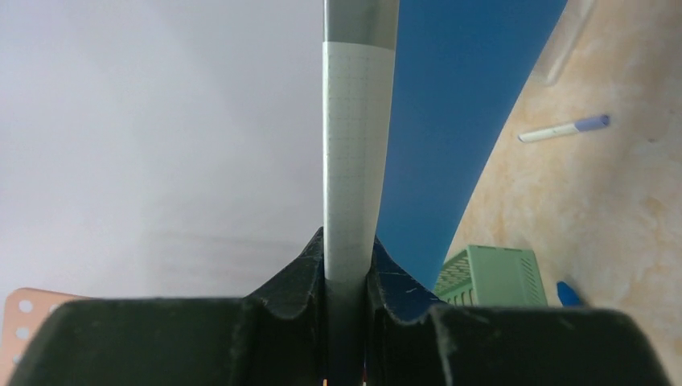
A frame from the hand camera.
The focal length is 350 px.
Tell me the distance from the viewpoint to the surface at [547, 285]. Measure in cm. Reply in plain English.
The range from the camera to the surface at [547, 285] is 39.5 centimeters.
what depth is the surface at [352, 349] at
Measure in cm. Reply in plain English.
The distance between the lens and the surface at [352, 349] is 9.7 centimeters.
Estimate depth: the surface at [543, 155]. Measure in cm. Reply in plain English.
The camera sees the surface at [543, 155] at a depth of 42.4 centimeters.
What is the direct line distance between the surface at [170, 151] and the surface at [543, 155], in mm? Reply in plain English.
The distance of the surface at [170, 151] from the surface at [543, 155] is about 639 millimeters.
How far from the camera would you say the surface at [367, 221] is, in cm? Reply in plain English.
The estimated depth of the surface at [367, 221] from the camera is 9.1 centimeters.
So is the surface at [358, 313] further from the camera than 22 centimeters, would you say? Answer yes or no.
No
